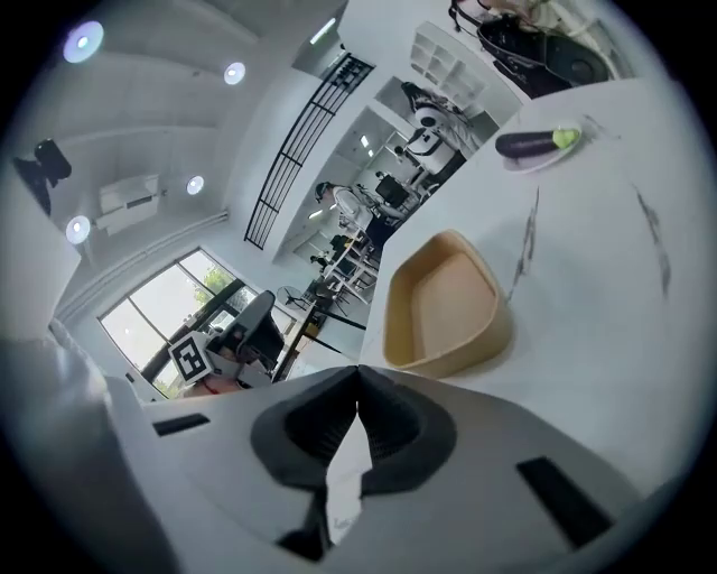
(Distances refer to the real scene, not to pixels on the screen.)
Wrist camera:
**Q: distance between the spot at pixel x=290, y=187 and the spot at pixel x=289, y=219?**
81 centimeters

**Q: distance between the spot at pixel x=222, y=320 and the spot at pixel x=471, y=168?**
474 centimeters

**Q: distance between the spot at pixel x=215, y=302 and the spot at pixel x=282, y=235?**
246 centimeters

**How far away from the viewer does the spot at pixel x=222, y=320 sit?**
333 centimeters

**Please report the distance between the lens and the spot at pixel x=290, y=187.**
380 centimeters

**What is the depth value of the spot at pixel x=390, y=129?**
498 centimeters

